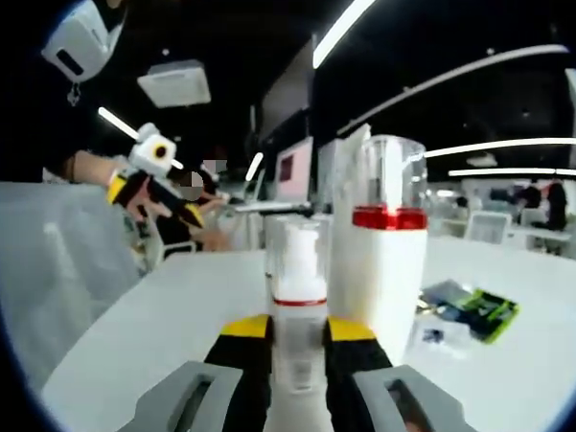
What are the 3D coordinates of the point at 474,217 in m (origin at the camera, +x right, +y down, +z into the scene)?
(1.369, -0.005, 1.029)

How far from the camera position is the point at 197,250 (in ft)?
5.185

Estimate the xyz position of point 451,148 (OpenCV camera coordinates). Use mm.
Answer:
(3921, -1700, 3556)

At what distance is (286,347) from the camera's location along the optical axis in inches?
3.63

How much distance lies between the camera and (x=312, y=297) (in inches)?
3.68

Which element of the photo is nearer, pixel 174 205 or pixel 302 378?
pixel 302 378

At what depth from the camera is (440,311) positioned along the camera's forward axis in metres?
0.180

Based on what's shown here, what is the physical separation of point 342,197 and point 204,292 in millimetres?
245

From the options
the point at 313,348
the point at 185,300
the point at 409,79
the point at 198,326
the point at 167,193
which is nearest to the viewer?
the point at 313,348

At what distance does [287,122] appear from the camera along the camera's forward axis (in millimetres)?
703

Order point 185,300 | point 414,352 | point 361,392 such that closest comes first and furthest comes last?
point 361,392, point 414,352, point 185,300

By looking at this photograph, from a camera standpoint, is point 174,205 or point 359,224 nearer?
point 359,224

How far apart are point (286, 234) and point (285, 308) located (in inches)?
1.48

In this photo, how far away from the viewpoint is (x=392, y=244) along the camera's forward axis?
0.297 ft

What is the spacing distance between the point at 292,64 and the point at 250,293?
2.923 ft

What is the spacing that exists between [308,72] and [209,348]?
74.5 centimetres

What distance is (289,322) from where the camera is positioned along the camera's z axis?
93 mm

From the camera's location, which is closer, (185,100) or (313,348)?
(313,348)

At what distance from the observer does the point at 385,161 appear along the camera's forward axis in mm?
97

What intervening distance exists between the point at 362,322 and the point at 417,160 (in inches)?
3.84

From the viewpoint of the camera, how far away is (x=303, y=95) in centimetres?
58.3

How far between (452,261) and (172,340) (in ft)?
1.942

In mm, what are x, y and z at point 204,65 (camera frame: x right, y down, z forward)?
(-1103, -1942, 1930)
